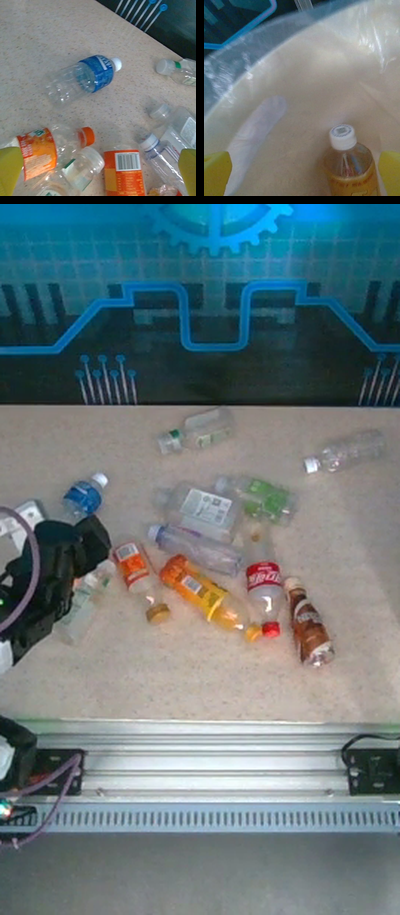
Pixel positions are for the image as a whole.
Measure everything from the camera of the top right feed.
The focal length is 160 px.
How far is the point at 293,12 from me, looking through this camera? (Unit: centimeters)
51.6 cm.
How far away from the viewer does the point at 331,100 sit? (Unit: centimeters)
16.3 cm.
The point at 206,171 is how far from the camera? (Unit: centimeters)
7.0 cm.
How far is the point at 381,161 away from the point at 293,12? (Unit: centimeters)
53.4 cm.
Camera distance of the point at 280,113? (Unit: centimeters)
14.6 cm.
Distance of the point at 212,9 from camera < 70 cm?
Yes.
